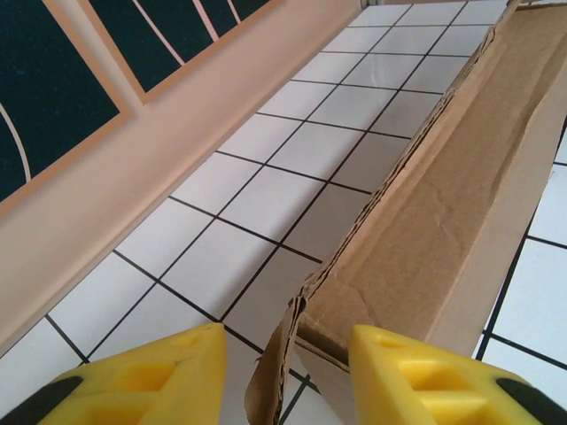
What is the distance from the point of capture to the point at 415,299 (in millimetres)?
126

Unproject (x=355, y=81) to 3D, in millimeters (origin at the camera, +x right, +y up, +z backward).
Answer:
(115, 207, -545)

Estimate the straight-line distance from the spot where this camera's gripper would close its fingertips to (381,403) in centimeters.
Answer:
3.2

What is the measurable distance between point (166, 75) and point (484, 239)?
0.453 metres

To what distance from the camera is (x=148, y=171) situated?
0.488m

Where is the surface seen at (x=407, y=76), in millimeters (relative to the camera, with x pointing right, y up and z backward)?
(187, 204, -516)

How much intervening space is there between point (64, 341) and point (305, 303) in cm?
34.9

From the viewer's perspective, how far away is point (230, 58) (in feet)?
1.796

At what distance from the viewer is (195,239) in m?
0.411

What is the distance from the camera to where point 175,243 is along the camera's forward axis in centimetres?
41.7

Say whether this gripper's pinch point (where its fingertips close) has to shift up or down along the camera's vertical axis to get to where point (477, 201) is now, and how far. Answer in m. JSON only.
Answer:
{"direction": "up", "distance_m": 0.040}

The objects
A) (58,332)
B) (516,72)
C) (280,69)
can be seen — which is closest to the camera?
(516,72)

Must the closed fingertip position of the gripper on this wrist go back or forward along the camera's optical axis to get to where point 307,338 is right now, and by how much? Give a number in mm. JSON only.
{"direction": "forward", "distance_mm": 38}

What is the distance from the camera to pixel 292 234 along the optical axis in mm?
375

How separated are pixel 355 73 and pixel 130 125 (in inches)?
13.83

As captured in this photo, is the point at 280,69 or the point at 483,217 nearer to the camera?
the point at 483,217

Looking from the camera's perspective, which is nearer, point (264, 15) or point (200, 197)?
point (200, 197)

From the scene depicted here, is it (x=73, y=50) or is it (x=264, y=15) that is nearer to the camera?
(x=73, y=50)

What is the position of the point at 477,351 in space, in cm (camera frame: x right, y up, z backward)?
(14.2, -9.9, -25.1)

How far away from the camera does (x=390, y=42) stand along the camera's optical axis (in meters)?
0.600

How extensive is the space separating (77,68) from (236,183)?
0.725 ft

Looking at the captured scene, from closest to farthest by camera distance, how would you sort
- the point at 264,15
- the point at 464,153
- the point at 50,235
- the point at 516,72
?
the point at 464,153 → the point at 516,72 → the point at 50,235 → the point at 264,15

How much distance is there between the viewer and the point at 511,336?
0.252 meters

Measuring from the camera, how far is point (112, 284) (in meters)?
0.400

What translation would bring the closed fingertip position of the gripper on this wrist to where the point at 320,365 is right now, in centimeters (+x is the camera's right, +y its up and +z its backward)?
(1.4, -2.5, -4.3)

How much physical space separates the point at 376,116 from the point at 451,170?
0.334m

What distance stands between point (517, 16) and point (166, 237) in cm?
39.2
